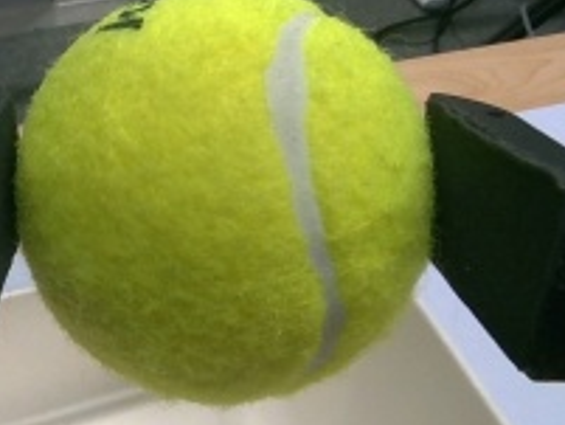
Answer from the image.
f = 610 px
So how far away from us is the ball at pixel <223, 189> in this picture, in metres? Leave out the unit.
0.065

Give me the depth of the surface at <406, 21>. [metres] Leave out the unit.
1.787

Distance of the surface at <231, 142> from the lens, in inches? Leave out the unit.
2.6

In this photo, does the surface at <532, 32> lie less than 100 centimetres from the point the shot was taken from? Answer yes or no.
No.

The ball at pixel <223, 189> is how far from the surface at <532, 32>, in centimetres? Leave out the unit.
171.8

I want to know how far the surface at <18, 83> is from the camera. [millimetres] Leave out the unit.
1440

